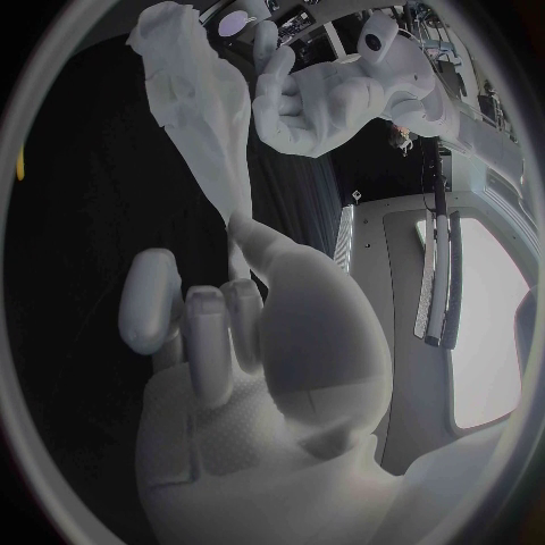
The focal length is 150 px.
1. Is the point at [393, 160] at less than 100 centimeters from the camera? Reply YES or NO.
NO
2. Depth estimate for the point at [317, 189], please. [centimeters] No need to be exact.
149
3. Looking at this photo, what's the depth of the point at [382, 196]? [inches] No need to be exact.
88
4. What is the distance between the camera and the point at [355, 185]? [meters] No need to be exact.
2.35
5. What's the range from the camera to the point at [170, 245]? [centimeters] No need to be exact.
43
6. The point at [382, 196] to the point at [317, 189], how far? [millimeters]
1792
